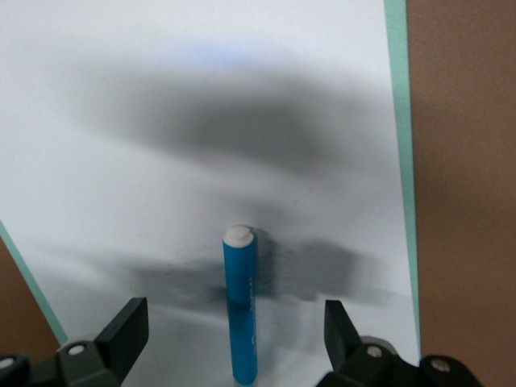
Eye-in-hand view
Operator: my fingertips and the bright-blue marker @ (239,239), less than 2 inches apart?
[A] No
[B] Yes
Robot: [B] Yes
